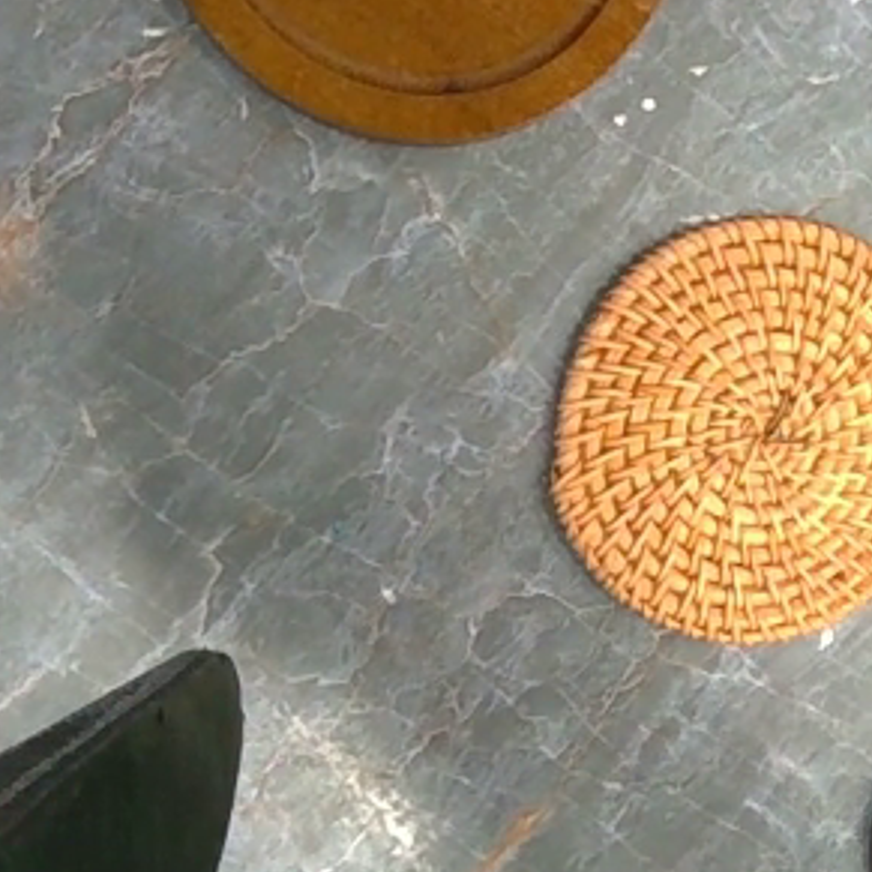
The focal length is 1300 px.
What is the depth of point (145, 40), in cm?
25.5
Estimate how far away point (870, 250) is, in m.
0.298
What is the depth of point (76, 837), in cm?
10.3
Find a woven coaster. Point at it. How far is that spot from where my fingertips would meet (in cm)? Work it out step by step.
Where the fingertips would meet: pixel (605, 675), depth ≈ 14.9 cm
Woven coaster: pixel (756, 406), depth ≈ 29.6 cm
Ahead = object depth − fingertip depth = 29.6 − 14.9 = 14.7 cm
Right of the fingertips ≈ 3.2 cm
Down from the fingertips ≈ -4.3 cm
Distance = √(ahead² + right² + down²) = √(14.7² + 3.2² + (-4.3)²) = 15.6 cm
